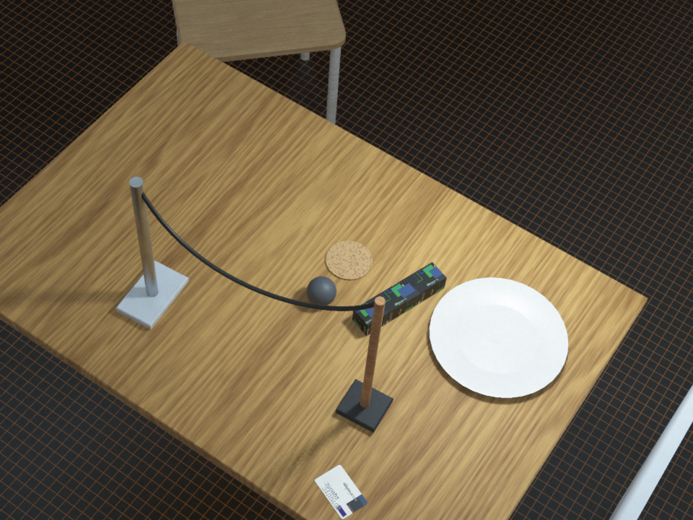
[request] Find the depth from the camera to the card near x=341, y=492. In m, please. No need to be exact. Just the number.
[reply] 2.0
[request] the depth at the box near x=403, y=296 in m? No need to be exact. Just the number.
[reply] 2.2
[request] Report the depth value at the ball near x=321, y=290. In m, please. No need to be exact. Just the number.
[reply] 2.2
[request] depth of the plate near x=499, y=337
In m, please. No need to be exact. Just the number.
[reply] 2.2
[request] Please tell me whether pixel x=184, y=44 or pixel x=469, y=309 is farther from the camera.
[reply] pixel x=184, y=44
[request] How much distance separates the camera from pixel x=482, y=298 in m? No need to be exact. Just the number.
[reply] 2.2
